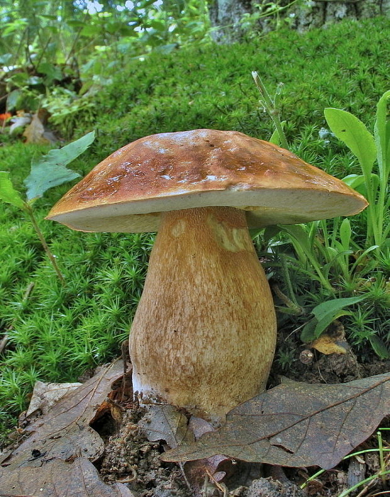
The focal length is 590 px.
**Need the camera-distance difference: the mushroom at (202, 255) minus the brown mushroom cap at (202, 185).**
~0.047 m.

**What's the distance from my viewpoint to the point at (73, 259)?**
~0.323 m.

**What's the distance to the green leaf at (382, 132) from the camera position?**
~0.246 m.

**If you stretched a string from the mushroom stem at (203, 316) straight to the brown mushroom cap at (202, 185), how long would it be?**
~0.062 m.

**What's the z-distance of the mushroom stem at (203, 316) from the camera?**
~0.231 m.

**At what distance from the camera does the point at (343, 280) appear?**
~0.255 m.

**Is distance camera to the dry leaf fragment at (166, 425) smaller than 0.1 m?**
No.

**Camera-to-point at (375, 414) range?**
~0.210 m.

